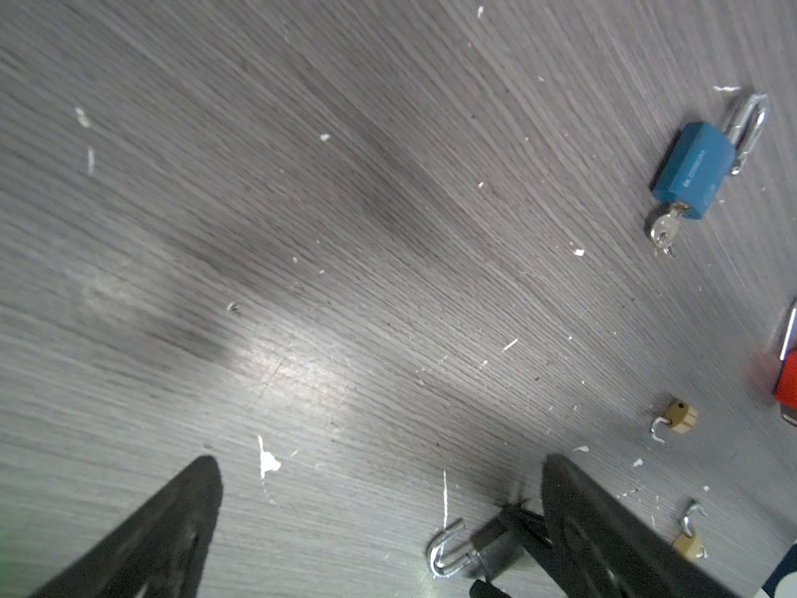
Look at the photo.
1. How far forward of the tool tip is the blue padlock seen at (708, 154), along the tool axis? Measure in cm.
11.5
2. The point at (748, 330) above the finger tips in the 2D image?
yes
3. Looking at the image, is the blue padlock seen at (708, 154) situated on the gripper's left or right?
right
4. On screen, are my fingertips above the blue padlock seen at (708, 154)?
no
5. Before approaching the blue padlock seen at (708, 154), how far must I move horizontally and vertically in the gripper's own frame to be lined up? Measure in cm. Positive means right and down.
(17.0, -6.7)
